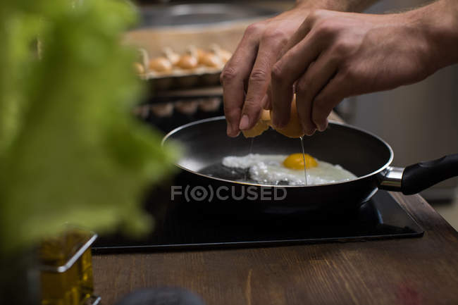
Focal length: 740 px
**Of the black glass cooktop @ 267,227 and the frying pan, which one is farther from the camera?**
the frying pan

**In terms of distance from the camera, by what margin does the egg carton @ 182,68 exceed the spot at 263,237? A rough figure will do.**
24 inches

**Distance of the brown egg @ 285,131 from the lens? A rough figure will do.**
31 inches

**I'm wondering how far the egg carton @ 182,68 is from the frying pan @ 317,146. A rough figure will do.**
17 inches

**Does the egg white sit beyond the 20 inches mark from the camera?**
yes

